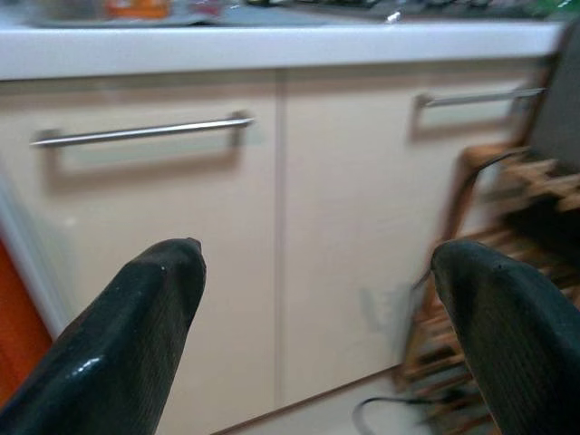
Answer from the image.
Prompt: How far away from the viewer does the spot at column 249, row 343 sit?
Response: 61.2 cm.

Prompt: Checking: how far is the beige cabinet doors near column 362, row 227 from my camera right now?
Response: 55.9 cm.

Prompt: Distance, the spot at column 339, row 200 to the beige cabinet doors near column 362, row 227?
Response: 7.1 cm.

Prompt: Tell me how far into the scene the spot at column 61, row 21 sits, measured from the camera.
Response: 31.4 cm.

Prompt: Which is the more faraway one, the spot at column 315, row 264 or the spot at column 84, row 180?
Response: The spot at column 315, row 264.

